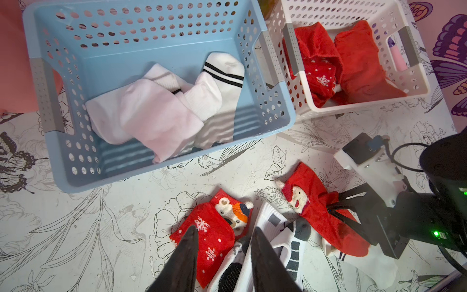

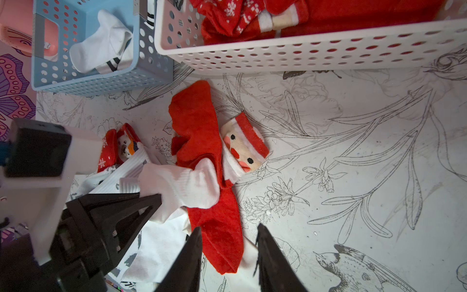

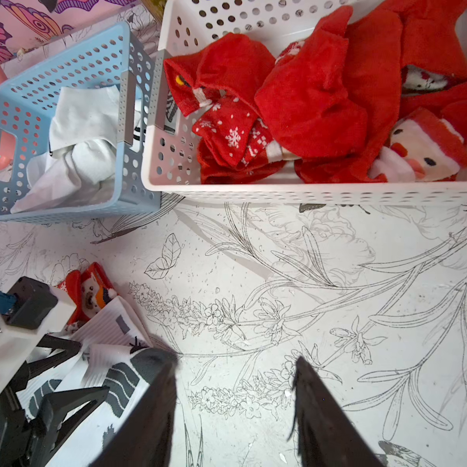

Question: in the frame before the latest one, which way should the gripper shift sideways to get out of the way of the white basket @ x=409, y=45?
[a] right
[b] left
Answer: b

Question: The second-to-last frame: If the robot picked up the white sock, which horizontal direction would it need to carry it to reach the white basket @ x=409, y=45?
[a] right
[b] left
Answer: a

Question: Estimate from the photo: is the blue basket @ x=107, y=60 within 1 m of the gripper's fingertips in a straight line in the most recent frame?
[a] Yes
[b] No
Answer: a

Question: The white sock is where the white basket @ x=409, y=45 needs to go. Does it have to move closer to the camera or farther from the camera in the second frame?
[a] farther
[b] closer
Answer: a

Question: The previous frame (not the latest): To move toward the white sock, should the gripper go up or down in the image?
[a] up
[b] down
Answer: a

